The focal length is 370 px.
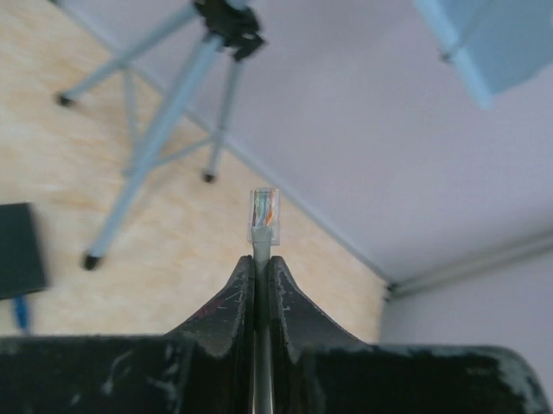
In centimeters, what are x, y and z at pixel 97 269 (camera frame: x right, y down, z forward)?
(-21.9, 7.6, 45.2)

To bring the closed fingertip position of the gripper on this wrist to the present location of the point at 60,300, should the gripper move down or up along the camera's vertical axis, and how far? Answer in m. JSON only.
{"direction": "down", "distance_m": 0.084}

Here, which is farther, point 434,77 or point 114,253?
point 434,77

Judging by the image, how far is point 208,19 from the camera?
30.7 centimetres

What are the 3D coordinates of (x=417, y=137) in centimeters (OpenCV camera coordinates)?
(21.6, -10.6, 57.2)

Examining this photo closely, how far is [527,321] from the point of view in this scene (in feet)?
1.825

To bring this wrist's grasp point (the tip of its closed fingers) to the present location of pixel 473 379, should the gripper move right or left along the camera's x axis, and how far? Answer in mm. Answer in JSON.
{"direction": "right", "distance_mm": 22}

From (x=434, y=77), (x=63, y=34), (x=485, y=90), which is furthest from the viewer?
(x=63, y=34)

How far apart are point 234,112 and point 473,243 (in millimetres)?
489

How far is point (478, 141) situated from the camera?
545 millimetres

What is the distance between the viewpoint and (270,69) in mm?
569

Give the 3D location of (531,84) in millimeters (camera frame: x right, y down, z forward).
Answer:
(324, -156, 471)

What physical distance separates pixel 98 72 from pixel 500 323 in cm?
68.1

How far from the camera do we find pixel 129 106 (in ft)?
1.910

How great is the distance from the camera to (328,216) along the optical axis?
740 mm

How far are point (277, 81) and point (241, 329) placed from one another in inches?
21.61

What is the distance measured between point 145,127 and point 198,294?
0.900 feet

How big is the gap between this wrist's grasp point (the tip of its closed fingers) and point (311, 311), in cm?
6.3

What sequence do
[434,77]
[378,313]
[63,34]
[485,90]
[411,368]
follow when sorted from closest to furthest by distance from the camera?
1. [411,368]
2. [485,90]
3. [434,77]
4. [63,34]
5. [378,313]

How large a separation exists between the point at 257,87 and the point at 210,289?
12.65 inches

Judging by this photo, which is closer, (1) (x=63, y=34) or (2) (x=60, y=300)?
(2) (x=60, y=300)

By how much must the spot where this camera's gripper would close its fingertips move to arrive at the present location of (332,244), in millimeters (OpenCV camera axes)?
(113, 52, 582)

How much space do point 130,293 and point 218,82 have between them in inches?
14.28

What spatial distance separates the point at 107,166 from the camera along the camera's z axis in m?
0.519

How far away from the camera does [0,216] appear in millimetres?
392

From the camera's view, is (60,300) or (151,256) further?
(151,256)

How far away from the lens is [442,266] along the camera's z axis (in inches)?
29.05
